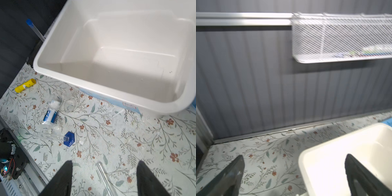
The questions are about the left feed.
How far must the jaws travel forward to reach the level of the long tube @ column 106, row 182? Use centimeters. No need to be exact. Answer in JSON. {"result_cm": 12}
